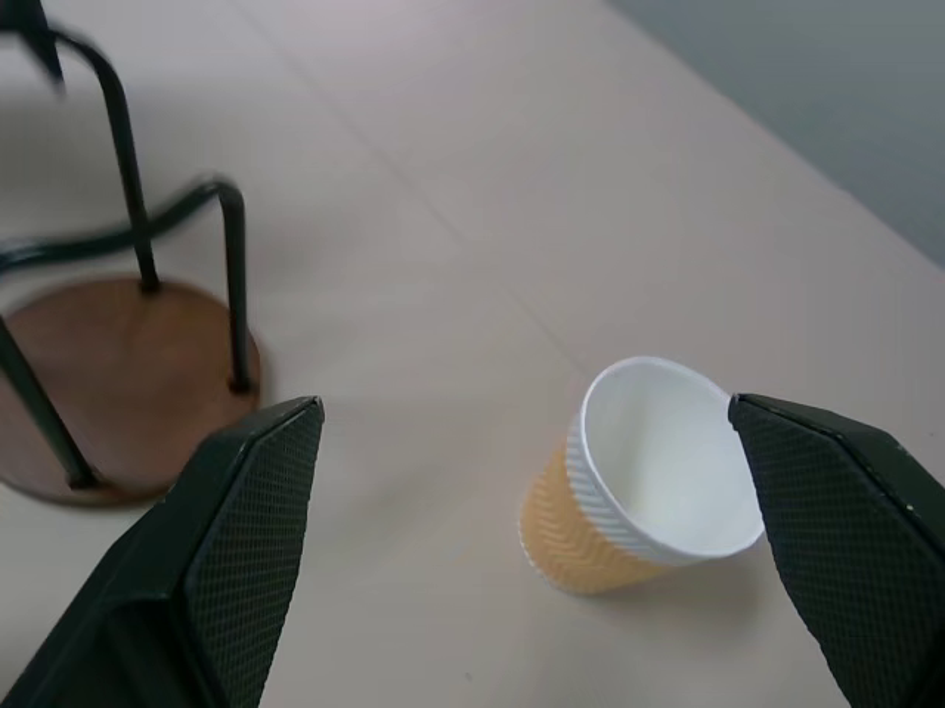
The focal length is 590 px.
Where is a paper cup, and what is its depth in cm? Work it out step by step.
Location: (644, 494)
Endpoints: (599, 377), (655, 575)
Size in the image = sqrt((655 - 599)**2 + (575 - 377)**2) = 206 px
Physical size ~ 7.3 cm
Distance = focal length * physical size / size in the image = 590 * 7.3 / 206 = 20.9 cm
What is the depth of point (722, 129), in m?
0.568
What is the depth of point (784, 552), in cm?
8.6
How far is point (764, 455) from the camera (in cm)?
9.2
